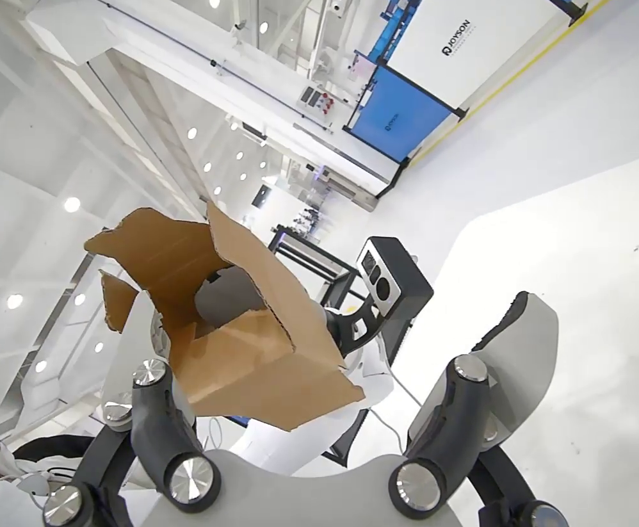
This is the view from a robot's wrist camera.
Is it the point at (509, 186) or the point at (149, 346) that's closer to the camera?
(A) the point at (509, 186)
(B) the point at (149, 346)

(B)

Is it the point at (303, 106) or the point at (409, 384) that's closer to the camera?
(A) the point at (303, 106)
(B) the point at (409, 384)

(B)

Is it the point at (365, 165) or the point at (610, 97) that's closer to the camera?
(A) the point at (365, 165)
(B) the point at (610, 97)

(B)

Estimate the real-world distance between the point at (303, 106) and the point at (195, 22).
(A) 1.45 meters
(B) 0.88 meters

(A)

